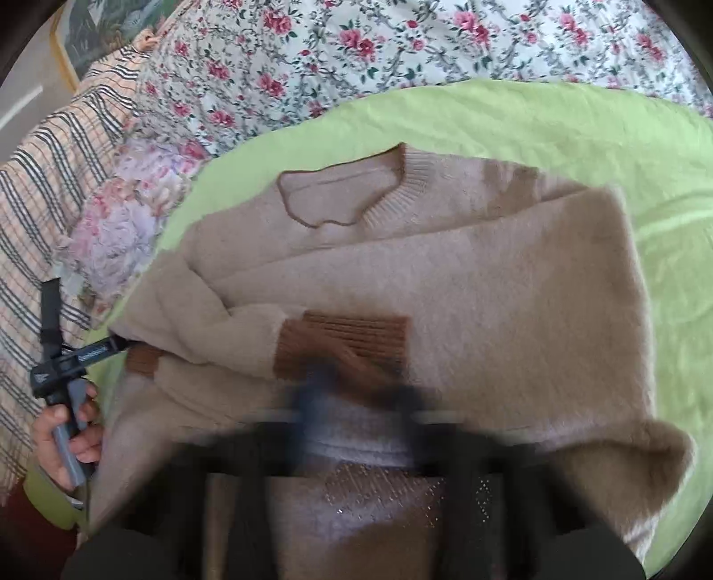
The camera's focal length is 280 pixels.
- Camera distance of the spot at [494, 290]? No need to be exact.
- 14 centimeters
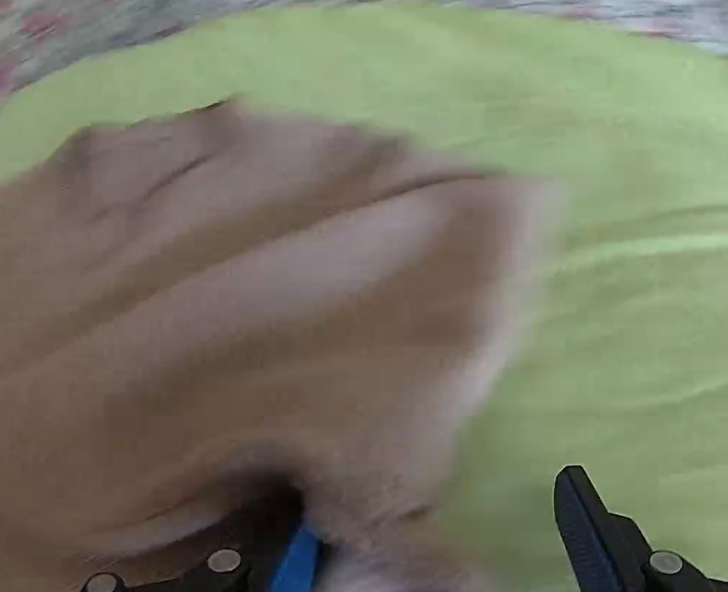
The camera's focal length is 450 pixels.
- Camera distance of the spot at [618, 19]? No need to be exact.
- 25 centimeters
